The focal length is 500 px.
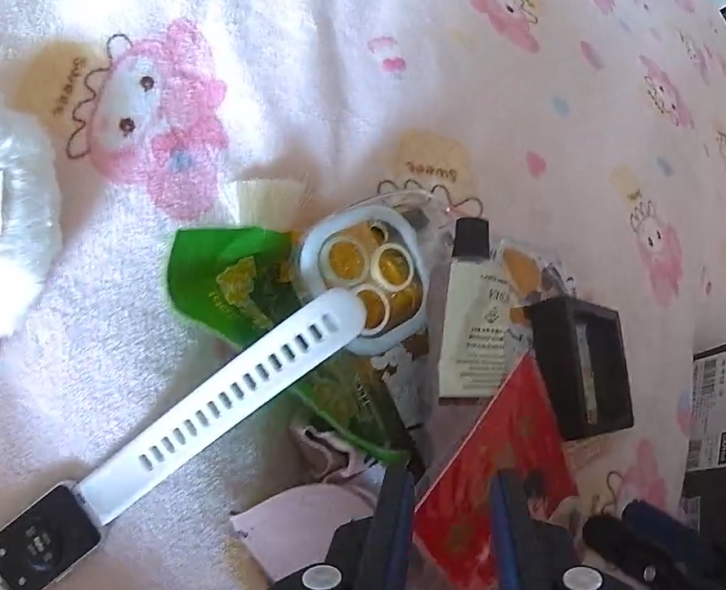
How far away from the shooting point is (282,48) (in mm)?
221

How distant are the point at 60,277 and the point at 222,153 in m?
0.081

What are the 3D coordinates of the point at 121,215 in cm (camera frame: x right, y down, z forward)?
(-9.0, -3.1, 17.0)

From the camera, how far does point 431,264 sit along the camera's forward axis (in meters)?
0.199

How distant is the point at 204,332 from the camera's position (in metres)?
0.174

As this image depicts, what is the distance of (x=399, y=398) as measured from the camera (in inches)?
7.18

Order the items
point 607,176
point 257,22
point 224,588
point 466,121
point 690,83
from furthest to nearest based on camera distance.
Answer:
point 690,83, point 607,176, point 466,121, point 257,22, point 224,588

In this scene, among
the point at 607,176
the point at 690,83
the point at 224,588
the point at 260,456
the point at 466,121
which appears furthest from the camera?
the point at 690,83

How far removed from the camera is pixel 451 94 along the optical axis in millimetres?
267

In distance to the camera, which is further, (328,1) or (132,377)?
(328,1)

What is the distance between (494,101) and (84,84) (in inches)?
8.76

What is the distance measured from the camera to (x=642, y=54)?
0.429 metres

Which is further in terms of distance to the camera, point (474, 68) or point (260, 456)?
point (474, 68)

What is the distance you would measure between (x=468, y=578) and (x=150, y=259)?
156 millimetres

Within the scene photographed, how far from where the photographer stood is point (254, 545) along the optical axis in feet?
0.498

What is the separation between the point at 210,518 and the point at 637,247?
0.307 meters

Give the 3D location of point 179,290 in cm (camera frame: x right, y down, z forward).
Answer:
(-5.9, -0.3, 15.4)

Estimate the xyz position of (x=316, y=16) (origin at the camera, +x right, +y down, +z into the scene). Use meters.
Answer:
(-0.029, -0.146, 0.236)

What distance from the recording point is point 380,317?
182mm

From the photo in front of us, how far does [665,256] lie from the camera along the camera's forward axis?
0.330 meters

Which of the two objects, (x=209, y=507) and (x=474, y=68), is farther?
(x=474, y=68)

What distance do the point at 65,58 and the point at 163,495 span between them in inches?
6.87

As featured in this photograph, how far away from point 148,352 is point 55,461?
0.164 ft
